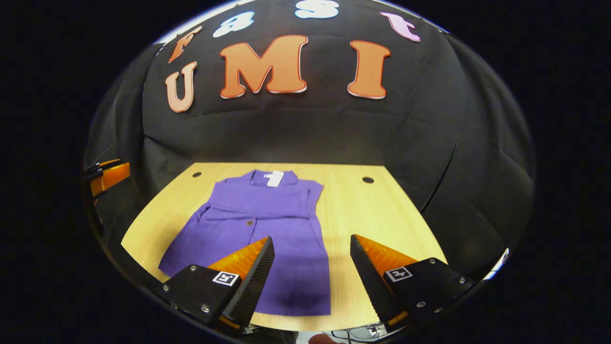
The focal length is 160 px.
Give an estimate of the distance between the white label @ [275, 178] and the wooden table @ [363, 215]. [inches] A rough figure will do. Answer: 15 in
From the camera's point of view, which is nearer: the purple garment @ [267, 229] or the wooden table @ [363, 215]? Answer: the purple garment
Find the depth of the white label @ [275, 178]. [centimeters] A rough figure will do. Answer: 63 cm
